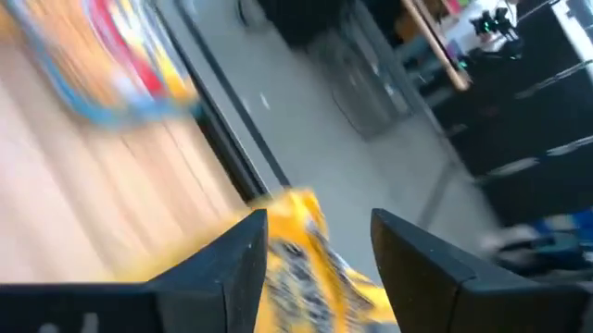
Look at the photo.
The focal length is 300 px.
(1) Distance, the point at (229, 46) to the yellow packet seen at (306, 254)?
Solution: 186 cm
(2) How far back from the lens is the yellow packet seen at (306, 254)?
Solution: 20 cm
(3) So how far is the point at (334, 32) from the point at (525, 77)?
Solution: 251 cm
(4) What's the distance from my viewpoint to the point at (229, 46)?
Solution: 183 cm
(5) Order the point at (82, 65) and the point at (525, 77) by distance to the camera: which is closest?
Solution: the point at (82, 65)
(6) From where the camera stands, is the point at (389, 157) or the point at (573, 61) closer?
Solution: the point at (389, 157)
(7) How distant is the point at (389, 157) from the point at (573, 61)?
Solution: 242 cm
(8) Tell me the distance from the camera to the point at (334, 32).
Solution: 256 cm
